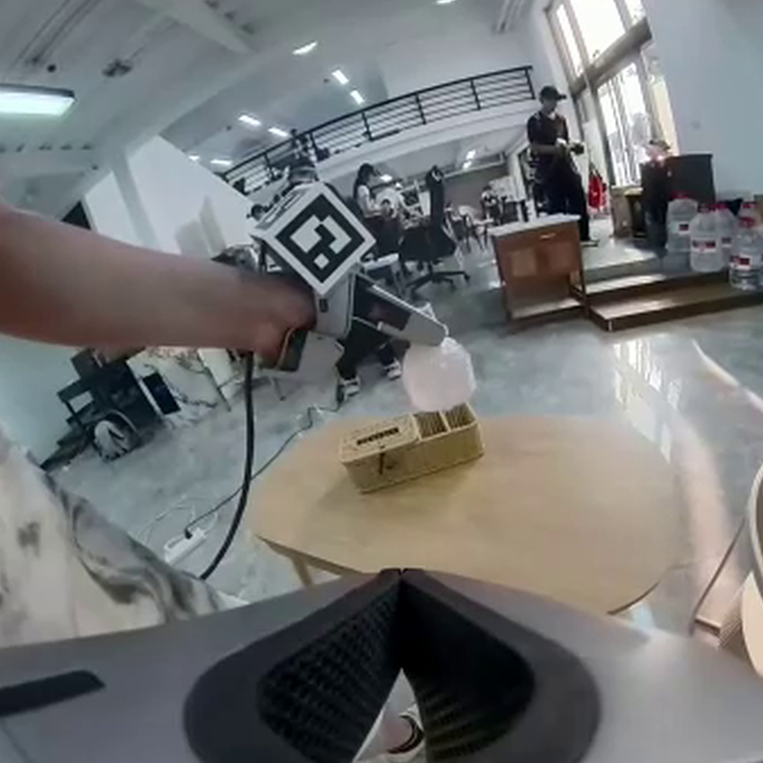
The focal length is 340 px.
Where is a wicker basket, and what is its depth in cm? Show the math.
Pixel: (390, 451)
Opposite edges: (344, 465), (476, 425)
Span in the image = √((476 - 344)² + (465 - 425)²) = 138 px
Physical span ≈ 31.1 cm
Distance from the camera = focal length · physical span / span in the image = 340 · 31.1 / 138 = 76.6 cm
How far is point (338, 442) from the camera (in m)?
1.04
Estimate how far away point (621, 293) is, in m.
2.37
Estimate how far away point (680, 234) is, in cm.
239.1
